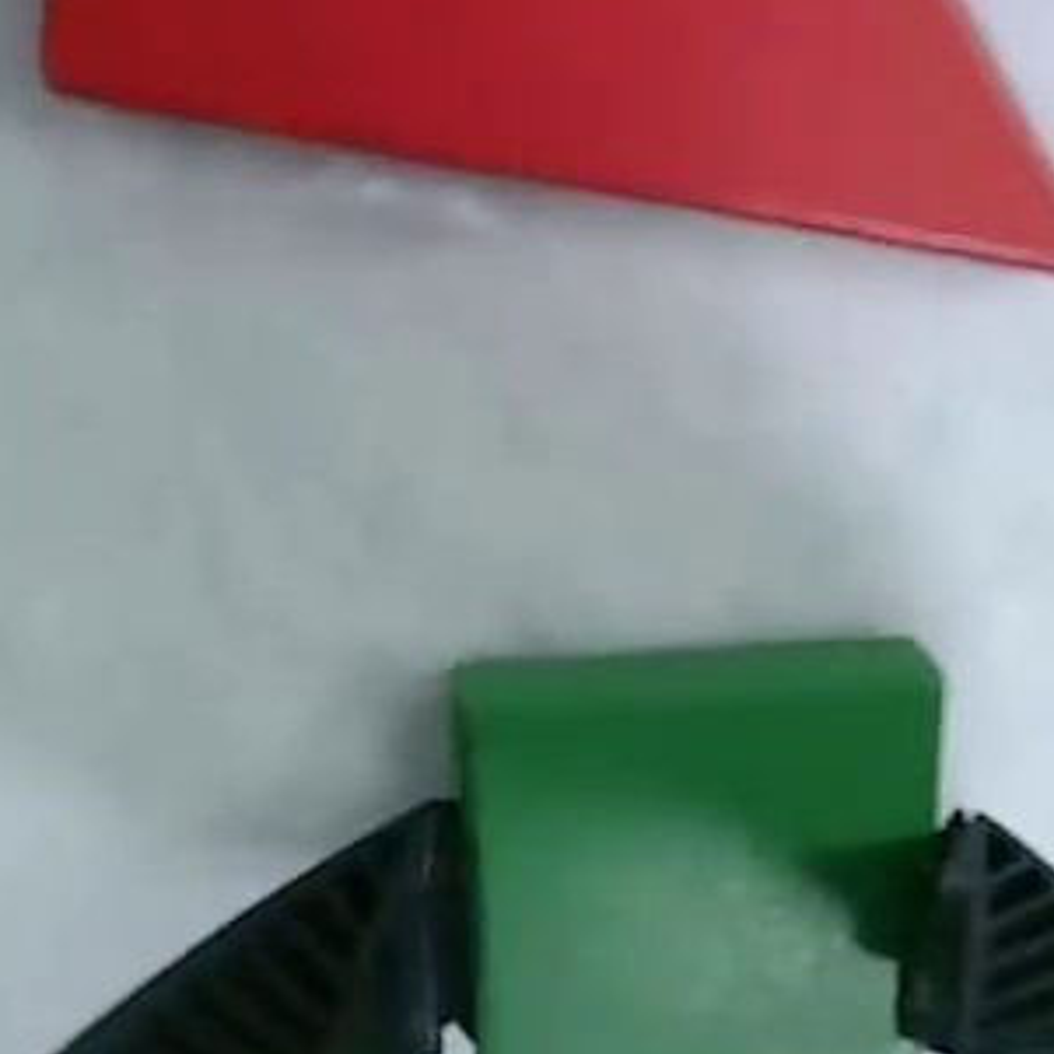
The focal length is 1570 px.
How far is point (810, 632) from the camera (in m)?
0.116
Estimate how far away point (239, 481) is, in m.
0.110
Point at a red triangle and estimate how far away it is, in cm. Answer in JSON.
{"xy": [681, 1], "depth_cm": 9.3}
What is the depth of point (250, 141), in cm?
10.2
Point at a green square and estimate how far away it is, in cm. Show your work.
Pixel: (698, 824)
Edges: (479, 885), (930, 856)
Size in pixels = √((930 - 479)² + (885 - 856)²) = 452 px
Physical size ≈ 3.3 cm
Distance = focal length · physical size / size in pixels = 1570 · 3.3 / 452 = 11.5 cm
